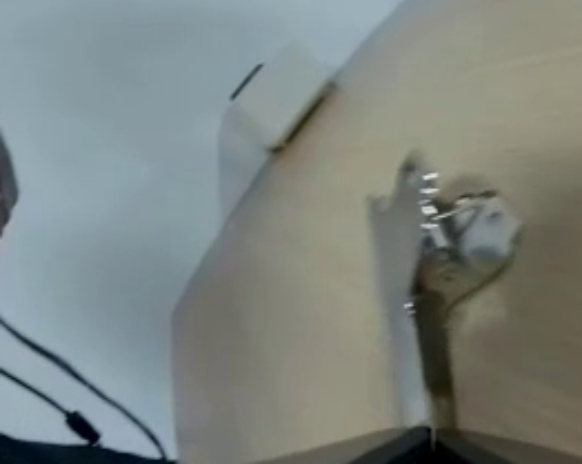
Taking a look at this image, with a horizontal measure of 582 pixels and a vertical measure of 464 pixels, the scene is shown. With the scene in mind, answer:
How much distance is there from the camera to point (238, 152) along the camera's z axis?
0.756 m

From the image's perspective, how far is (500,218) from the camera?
15.1 centimetres

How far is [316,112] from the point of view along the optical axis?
665mm

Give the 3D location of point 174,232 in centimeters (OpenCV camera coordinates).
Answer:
(-24.0, -0.1, 73.5)

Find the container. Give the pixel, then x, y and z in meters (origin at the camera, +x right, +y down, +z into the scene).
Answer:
(272, 116), at (-0.044, -0.222, 0.670)

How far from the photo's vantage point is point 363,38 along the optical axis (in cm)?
81.0

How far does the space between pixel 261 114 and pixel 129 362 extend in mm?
567

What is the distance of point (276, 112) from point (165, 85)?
23.4 centimetres

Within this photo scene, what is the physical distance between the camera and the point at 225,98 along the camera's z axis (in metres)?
0.731

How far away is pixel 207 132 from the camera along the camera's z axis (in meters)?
0.730

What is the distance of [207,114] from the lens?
725 millimetres

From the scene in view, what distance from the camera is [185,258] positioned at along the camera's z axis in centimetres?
74.8

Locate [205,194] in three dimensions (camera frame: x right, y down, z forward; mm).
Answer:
(-179, -78, 746)

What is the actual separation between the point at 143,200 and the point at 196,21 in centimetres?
37.4
